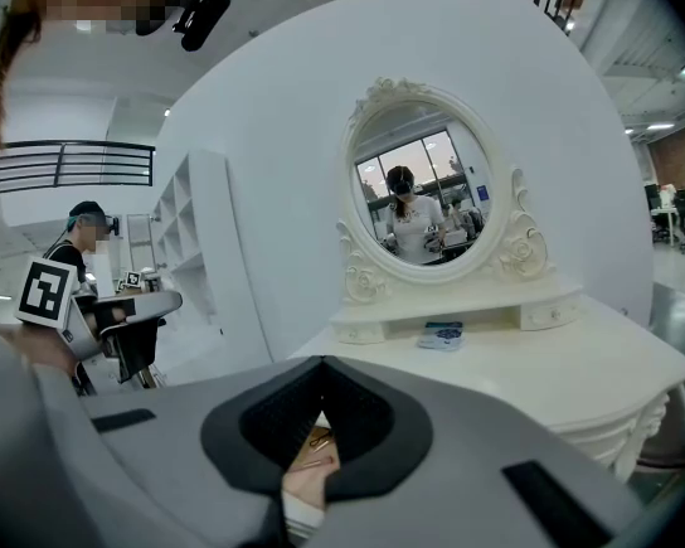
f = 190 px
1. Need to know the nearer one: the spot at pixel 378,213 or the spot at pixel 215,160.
the spot at pixel 378,213
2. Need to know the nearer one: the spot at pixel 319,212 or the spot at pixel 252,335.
the spot at pixel 319,212
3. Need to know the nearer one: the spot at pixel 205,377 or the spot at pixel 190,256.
the spot at pixel 205,377
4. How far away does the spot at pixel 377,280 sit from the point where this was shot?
About 66.0 cm.
